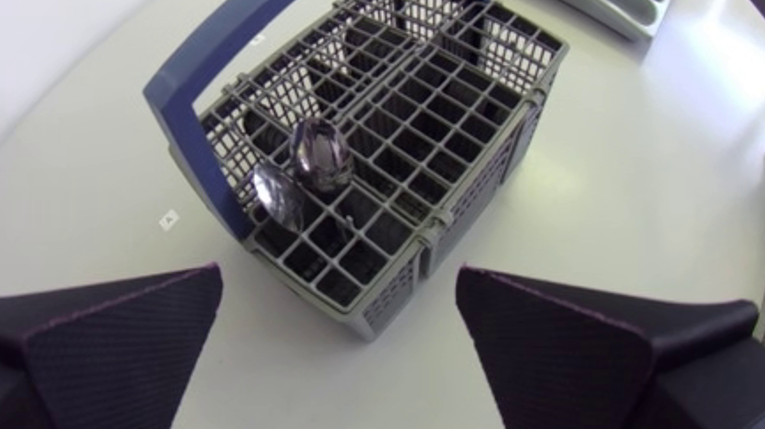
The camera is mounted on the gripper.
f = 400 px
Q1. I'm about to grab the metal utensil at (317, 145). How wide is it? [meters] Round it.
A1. My estimate is 0.03 m.

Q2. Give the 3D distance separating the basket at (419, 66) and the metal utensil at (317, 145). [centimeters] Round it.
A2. Straight line: 8 cm.

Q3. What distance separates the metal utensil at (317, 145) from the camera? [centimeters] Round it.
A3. The depth is 18 cm.

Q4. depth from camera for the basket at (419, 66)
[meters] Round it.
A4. Around 0.22 m.

